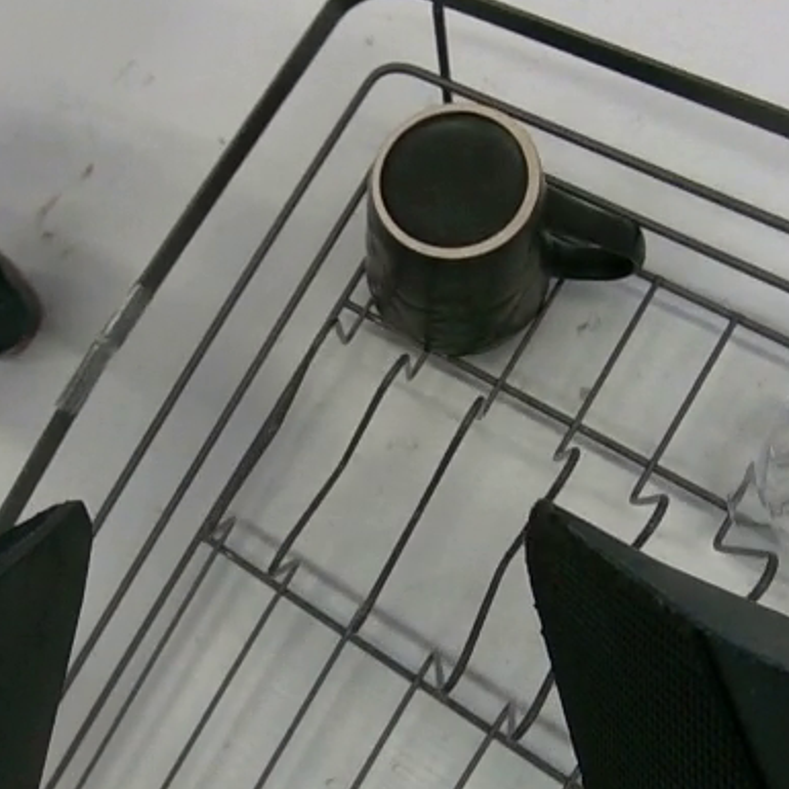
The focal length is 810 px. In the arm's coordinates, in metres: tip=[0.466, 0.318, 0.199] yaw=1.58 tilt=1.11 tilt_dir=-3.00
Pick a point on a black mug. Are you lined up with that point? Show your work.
Black mug: at (468, 242)
Going straight down, the gripper lands at: (428, 537)
Gap right in the picture ≈ 0.028 m
Gap up in the picture ≈ 0.079 m
Picture right, in the arm's axes = (cos(yaw), sin(yaw)) = (cos(1.58), sin(1.58)) = (-0.009, 1.000)
Picture up, in the arm's axes = (-sin(yaw), cos(yaw)) = (-1.000, -0.009)
Move = gap right · picture right + gap up · picture up = 0.028 · (-0.009, 1.000) + 0.079 · (-1.000, -0.009) = (-0.079, 0.027) m
Goal = tip + move = (0.466, 0.318) + (-0.079, 0.027) = (0.387, 0.345) m
Distance to move = √((-0.079)² + 0.027²) = 0.083 m
Lined up (within 0.02 m)? 0.083 ≥ 0.02, so no
